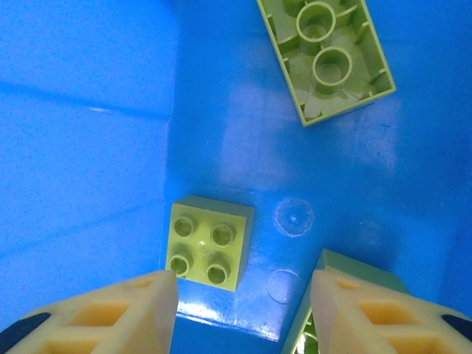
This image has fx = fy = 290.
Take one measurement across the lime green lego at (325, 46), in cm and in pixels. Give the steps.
Physical size ≈ 3.3 cm
Edges: (280, 63), (374, 29)
Size in pixels = √((374 − 280)² + (63 − 29)²) = 100 px
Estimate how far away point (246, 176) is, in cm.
13.0
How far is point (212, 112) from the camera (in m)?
0.13
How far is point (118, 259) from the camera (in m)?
0.11
